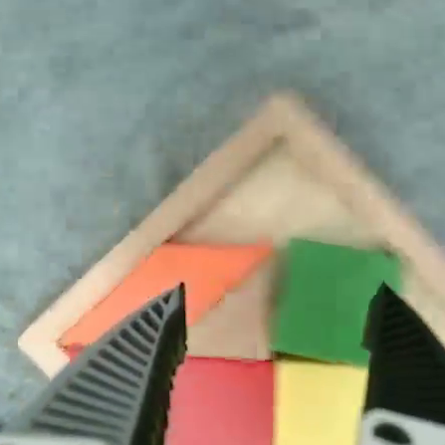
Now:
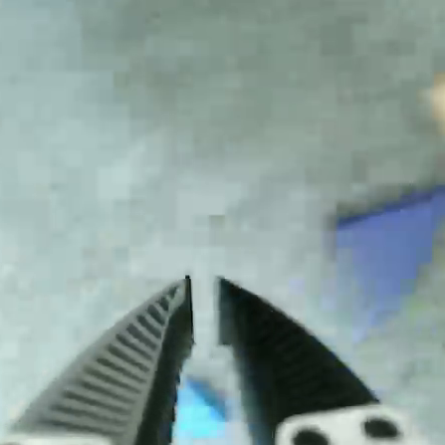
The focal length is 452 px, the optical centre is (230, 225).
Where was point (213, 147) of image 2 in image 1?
out of view
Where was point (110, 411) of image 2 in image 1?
on the gripper
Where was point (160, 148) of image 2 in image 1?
out of view
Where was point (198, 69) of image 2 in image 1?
out of view
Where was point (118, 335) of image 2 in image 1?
on the gripper
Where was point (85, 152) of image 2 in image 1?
out of view
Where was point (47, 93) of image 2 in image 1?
out of view
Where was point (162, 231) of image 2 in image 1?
out of view
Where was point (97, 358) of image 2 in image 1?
on the gripper
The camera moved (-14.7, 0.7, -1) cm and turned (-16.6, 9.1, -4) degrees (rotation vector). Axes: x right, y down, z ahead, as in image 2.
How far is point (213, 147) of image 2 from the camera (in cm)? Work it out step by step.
Same point in image 1: out of view, so can't triangulate
Depth by eye ≈ 14.3 cm
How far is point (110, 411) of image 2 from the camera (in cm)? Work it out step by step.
Same point in image 1: it moves with the camera, so can't triangulate
Depth by eye ≈ 8.0 cm
